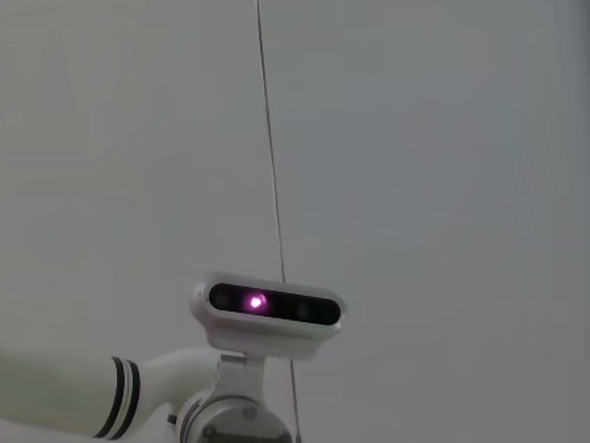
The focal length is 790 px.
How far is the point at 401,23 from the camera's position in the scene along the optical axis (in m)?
0.874

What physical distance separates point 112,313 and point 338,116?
1.035ft

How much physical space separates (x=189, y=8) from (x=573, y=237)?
1.572ft

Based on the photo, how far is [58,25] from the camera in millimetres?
832

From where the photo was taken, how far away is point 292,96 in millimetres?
851

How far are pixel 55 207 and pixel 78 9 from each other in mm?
206

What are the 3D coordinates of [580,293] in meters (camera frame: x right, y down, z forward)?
(0.308, 0.079, 0.876)

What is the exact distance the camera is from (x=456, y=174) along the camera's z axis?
869 mm

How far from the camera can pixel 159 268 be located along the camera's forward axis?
32.24 inches

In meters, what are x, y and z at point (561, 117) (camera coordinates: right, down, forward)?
(0.291, -0.113, 0.893)

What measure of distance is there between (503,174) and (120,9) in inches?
17.46

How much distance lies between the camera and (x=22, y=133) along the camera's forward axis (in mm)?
819

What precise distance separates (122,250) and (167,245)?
0.151 ft

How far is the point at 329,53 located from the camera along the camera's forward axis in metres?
0.860

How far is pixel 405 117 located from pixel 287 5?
173mm

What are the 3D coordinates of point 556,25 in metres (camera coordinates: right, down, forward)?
(0.285, -0.213, 0.900)

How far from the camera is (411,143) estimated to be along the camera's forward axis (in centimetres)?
86.5

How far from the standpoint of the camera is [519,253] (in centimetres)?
87.1
